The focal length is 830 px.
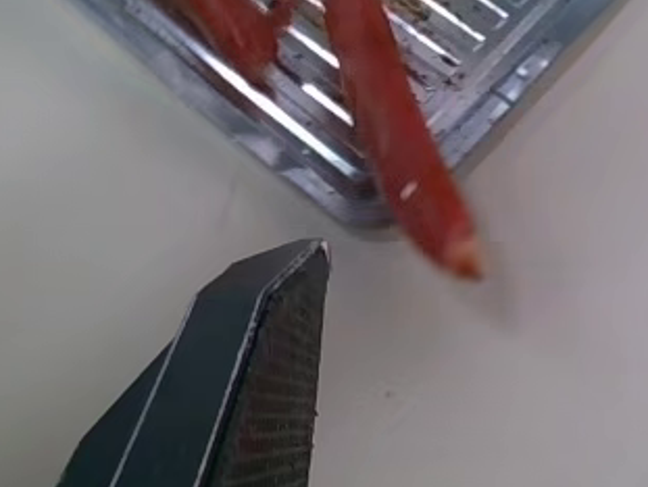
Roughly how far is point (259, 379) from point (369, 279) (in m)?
0.150

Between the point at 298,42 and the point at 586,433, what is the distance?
0.144 m

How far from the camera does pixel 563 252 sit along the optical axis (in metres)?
0.222

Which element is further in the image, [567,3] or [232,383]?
[567,3]

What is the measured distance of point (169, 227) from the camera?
231mm

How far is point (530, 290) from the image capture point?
21.7 centimetres

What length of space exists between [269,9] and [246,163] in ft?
0.187

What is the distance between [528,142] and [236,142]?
0.086 metres

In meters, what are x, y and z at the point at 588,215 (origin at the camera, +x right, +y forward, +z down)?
(0.075, 0.227, -0.008)

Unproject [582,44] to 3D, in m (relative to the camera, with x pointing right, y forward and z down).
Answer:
(0.083, 0.254, -0.064)

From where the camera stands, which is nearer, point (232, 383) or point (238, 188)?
point (232, 383)

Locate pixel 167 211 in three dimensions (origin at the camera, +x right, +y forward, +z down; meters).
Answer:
(-0.043, 0.233, -0.009)

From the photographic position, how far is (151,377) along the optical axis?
2.80 inches

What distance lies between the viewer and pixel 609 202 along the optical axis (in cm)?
22.9

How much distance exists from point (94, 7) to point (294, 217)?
101mm

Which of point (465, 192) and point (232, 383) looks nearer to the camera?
point (232, 383)

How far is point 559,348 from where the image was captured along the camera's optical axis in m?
0.209

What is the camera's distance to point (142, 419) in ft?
0.222

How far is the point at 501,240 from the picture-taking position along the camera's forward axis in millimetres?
225

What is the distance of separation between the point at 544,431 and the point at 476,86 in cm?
10.7

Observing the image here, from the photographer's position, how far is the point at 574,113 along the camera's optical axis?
0.243 metres
